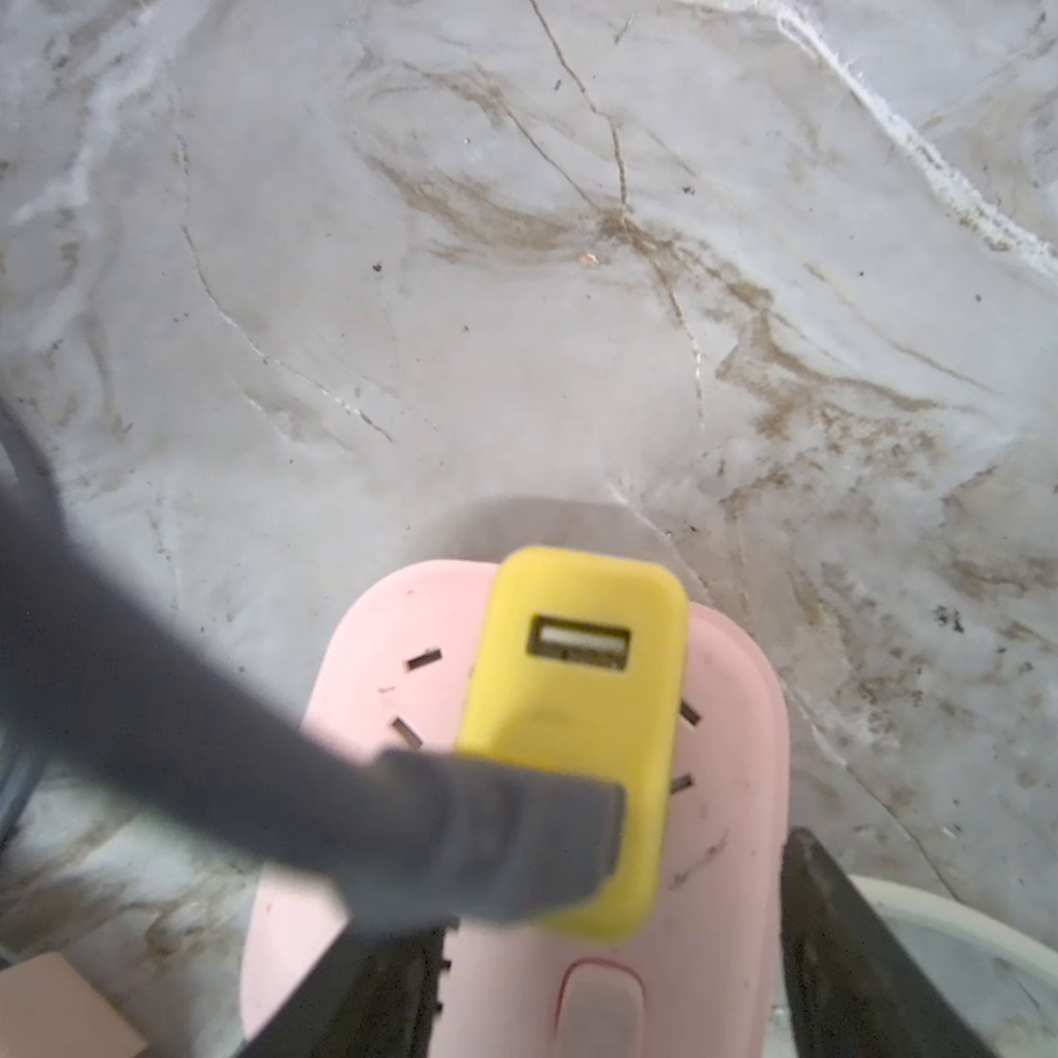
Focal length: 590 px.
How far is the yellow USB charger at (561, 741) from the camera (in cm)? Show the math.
True size ≈ 2.5 cm
Edge pixels: (460, 727), (672, 758)
Apparent size = sqrt((672 - 460)^2 + (758 - 727)^2) = 214 px
Depth = focal length * true size / apparent size = 590 * 2.5 / 214 = 6.9 cm
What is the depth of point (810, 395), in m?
0.165
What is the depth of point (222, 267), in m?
0.183
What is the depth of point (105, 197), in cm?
19.2
